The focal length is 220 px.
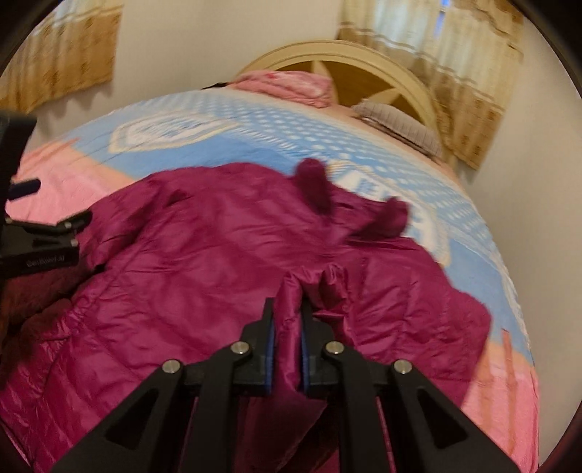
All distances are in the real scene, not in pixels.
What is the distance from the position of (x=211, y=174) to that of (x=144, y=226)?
0.112 m

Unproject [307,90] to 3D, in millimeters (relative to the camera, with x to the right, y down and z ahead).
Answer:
(132, -914, 1044)

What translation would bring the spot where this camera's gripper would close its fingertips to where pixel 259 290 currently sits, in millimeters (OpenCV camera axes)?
(-22, -3, 53)

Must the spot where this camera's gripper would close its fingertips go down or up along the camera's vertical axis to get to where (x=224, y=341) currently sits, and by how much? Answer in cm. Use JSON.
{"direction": "down", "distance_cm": 3.1}

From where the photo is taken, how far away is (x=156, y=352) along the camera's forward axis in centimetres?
13.4

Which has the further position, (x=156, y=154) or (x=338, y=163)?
(x=338, y=163)

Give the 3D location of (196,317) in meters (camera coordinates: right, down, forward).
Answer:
(-0.070, 0.053, 0.161)

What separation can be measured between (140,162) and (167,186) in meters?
0.193

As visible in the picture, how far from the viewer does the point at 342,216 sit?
0.983 feet

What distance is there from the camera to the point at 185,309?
0.164 metres

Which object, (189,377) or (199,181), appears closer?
(189,377)

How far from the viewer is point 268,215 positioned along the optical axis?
24.6cm

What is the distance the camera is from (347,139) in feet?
2.398

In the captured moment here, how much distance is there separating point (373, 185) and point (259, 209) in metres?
0.369

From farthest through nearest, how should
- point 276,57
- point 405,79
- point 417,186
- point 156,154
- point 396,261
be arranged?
point 276,57 → point 405,79 → point 417,186 → point 156,154 → point 396,261

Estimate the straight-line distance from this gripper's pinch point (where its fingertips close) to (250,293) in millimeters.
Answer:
59

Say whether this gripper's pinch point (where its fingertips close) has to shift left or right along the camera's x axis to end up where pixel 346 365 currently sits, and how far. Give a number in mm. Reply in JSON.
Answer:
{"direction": "right", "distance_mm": 19}

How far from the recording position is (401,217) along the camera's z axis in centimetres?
26.7

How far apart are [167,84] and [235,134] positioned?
163.2cm

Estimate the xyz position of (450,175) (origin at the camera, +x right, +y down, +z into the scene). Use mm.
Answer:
(980, -441, 1005)

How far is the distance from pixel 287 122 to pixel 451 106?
1356 mm

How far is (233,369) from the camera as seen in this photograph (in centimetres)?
6.4

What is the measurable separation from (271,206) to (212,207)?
0.070 metres

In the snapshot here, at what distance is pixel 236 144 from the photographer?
0.469 m

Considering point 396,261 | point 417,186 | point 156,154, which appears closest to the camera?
point 396,261

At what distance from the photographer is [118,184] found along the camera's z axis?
0.292 metres
